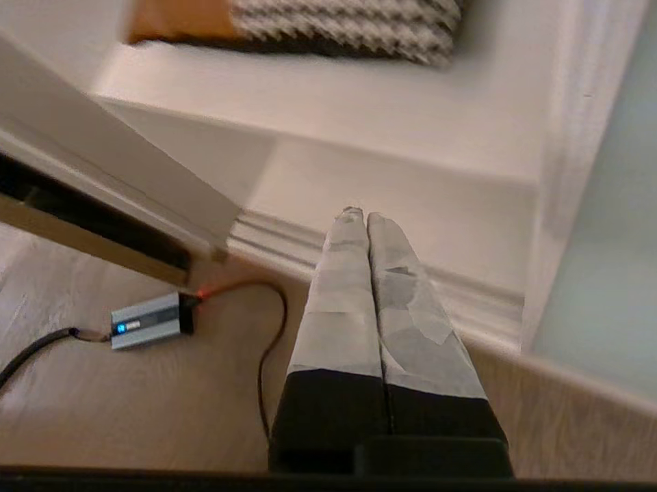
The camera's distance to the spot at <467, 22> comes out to 45.9 cm.
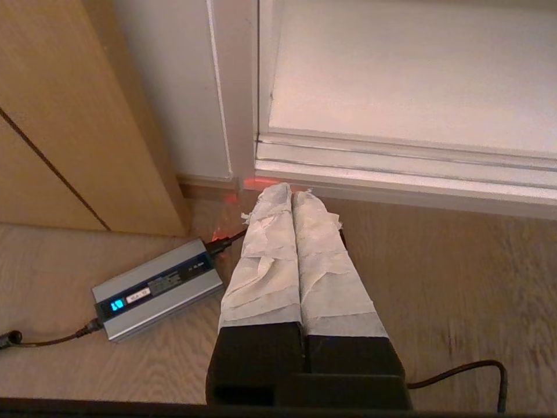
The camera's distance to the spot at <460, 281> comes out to 76.2 cm.
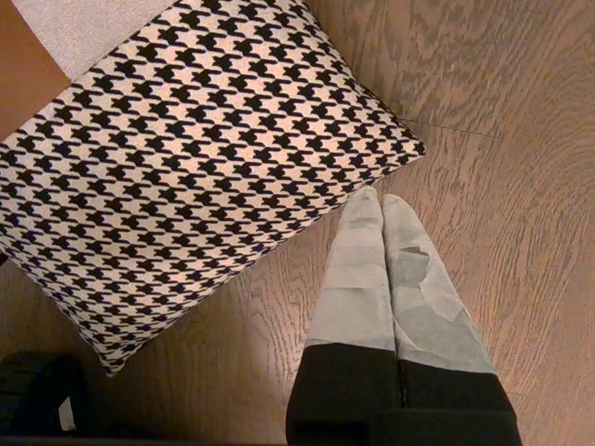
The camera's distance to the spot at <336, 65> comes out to 40.1 cm.
